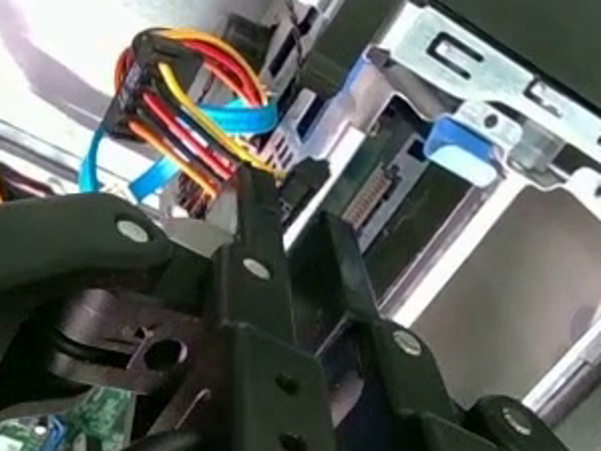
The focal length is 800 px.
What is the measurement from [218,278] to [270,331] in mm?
14

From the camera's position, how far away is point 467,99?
18.0cm

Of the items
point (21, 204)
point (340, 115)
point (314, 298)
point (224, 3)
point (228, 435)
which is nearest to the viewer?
point (228, 435)

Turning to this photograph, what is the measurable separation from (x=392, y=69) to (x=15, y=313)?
0.135 meters

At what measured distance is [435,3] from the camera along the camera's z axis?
6.18 inches

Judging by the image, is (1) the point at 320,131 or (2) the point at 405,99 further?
(1) the point at 320,131

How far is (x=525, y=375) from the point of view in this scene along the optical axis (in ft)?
0.823

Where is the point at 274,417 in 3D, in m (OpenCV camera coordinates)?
(-0.003, 0.021, 0.087)

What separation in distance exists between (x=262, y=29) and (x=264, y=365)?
218 mm

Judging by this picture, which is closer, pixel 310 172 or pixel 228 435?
pixel 228 435

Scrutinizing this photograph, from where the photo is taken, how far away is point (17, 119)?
1.061ft

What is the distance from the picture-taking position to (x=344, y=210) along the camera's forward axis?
0.659ft

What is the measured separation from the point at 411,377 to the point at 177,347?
0.037m

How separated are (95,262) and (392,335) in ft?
0.191

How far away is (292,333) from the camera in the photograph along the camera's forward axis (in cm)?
11.2

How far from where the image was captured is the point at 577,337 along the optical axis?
0.696ft

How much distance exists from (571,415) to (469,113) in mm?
87

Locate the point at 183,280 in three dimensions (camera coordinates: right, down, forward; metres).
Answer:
(-0.017, 0.008, 0.117)

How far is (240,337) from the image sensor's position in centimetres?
9.9

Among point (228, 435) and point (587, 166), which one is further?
point (587, 166)

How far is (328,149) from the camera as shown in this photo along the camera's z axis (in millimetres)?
197

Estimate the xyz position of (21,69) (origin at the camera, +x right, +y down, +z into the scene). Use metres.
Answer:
(-0.112, -0.062, 0.315)

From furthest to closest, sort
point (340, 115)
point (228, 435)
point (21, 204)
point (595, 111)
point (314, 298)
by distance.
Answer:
1. point (340, 115)
2. point (595, 111)
3. point (314, 298)
4. point (21, 204)
5. point (228, 435)
